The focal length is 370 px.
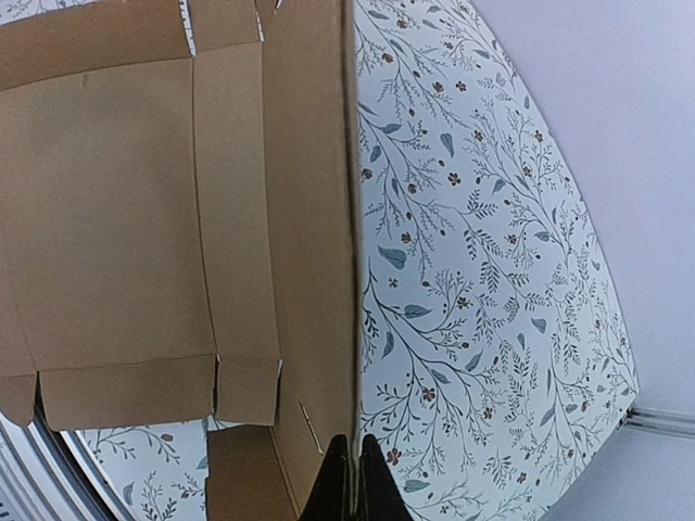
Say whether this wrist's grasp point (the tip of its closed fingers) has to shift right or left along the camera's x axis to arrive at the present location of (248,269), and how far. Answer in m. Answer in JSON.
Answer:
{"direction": "left", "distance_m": 0.077}

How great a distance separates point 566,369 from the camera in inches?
17.35

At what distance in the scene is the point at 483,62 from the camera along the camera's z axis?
1.539 feet

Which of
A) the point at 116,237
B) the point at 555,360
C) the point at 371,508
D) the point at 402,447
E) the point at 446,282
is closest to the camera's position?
the point at 371,508

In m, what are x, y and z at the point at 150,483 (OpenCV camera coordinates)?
(-0.184, 0.208, 0.265)

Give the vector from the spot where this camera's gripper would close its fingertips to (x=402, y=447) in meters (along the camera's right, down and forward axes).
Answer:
(0.054, 0.145, 0.256)

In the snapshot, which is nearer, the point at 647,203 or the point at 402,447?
the point at 402,447

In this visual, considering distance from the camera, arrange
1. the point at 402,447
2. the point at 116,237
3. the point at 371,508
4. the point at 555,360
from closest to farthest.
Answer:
the point at 371,508 → the point at 116,237 → the point at 402,447 → the point at 555,360

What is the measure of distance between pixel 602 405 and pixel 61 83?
0.778 metres

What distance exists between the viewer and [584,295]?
470mm

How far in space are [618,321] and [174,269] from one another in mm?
635

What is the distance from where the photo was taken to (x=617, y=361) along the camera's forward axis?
0.487 meters

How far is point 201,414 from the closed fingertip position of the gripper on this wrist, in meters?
0.217

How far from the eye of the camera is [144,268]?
259mm

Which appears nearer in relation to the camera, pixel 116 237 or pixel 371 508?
pixel 371 508

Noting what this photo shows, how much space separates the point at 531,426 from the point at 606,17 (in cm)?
54.3

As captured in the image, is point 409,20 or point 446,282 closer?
point 446,282

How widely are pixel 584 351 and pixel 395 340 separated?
1.048ft

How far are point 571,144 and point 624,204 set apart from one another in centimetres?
12.2

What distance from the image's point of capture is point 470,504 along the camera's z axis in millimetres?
366

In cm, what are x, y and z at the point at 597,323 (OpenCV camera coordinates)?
(38.2, 10.1, 47.6)

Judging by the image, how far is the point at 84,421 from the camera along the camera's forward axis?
226 mm

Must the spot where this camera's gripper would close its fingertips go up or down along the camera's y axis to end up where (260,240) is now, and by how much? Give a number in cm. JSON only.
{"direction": "up", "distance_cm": 6.6}

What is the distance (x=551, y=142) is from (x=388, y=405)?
1.456 feet

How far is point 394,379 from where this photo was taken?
35.7cm

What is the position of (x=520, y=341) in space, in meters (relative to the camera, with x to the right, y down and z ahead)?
(0.212, 0.103, 0.417)

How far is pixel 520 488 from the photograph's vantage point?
393 millimetres
